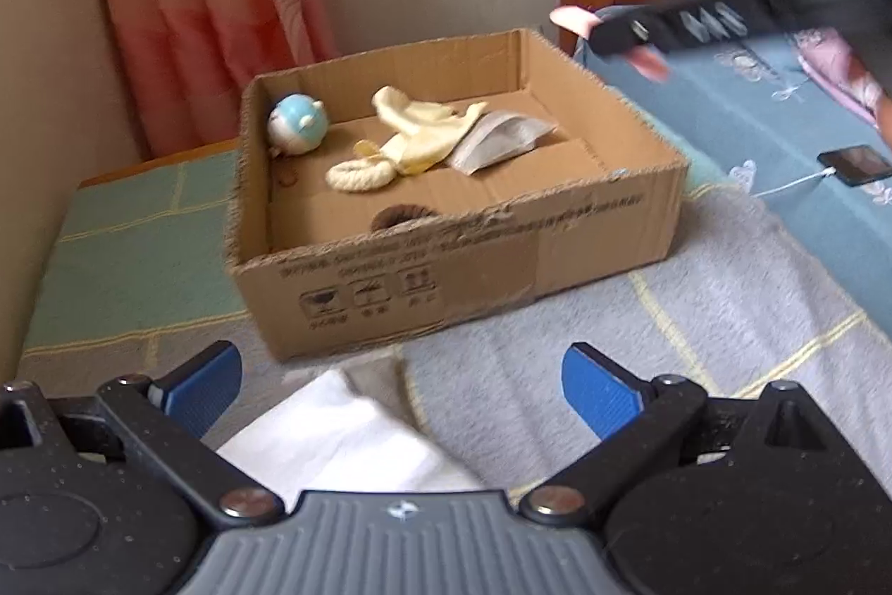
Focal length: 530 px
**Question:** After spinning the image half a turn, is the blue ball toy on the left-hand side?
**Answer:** no

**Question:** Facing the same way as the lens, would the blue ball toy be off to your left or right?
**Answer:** left

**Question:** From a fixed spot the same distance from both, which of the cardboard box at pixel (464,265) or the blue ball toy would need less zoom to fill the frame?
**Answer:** the cardboard box

